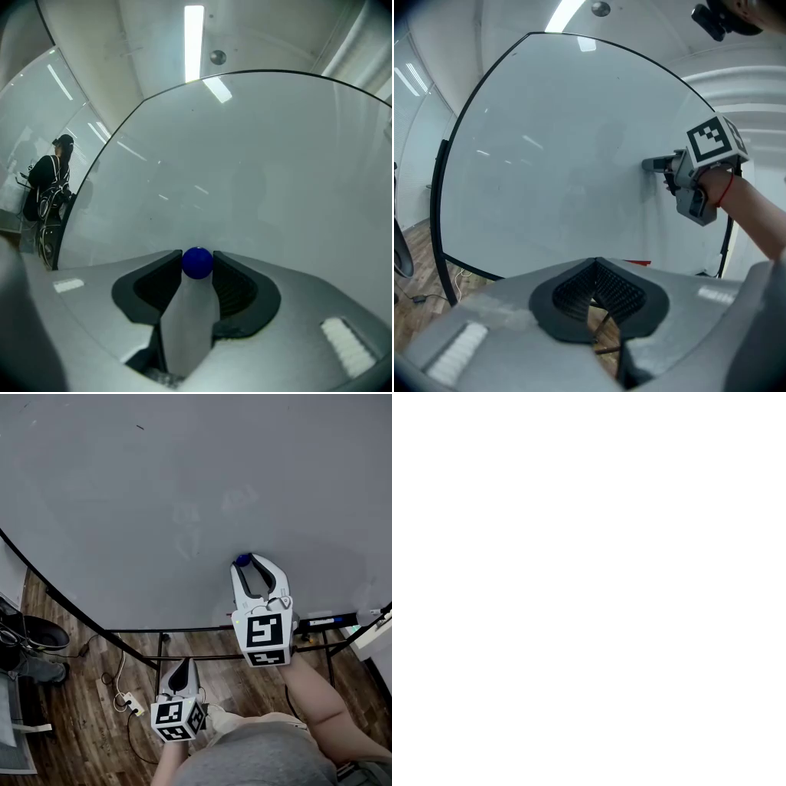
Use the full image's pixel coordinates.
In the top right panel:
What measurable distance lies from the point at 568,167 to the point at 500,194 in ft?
0.530

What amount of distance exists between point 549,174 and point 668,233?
1.182 feet

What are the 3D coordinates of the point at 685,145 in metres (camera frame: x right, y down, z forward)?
(0.320, -0.170, 0.306)

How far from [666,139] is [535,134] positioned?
1.173 ft

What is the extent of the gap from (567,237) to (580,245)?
0.035 meters

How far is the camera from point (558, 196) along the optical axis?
0.239 metres

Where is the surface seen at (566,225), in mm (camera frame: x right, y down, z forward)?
(-52, 64, 242)

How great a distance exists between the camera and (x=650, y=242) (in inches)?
11.13

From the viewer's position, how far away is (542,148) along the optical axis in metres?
0.230

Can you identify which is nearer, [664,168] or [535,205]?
[664,168]

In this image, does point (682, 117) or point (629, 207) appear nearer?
point (629, 207)

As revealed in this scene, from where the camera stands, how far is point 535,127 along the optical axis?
226 millimetres

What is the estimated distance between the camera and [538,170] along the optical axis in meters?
0.230

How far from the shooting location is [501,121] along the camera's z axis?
0.209 metres

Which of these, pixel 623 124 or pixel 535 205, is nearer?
pixel 535 205

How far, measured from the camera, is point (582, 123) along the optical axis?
0.244 meters

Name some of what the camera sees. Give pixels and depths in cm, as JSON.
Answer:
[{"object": "whiteboard", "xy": [558, 153], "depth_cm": 23.7}]

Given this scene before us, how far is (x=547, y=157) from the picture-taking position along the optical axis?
23.3cm
